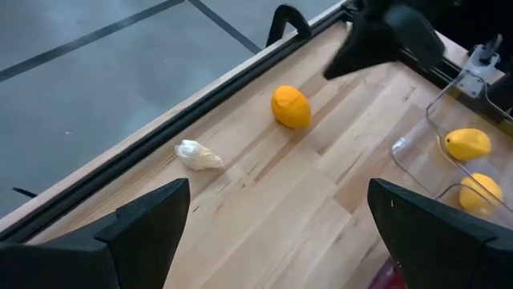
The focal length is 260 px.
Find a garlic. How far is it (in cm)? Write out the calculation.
Pixel: (199, 155)
Edges: (178, 144), (213, 168)
Span in the image = √((213 − 178)² + (168 − 144)²) = 42 px
Actual span ≈ 5.9 cm
Depth = focal length × actual span / span in the image = 260 × 5.9 / 42 = 36.5 cm
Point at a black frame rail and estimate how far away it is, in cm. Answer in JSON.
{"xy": [242, 75], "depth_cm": 46.0}
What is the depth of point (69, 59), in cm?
151.4
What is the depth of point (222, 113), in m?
0.43
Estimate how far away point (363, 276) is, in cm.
34.6
